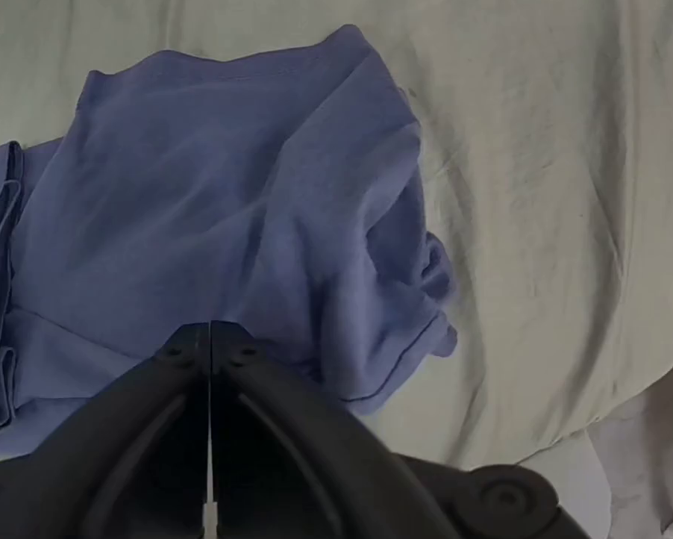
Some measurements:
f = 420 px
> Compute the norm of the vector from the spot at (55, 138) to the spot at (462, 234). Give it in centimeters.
Approx. 22.5cm.
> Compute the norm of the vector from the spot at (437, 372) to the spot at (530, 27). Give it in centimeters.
Approx. 19.8cm.
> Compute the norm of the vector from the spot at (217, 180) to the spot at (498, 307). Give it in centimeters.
Approx. 14.3cm.
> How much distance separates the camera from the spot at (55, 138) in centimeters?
Approx. 19.7cm.
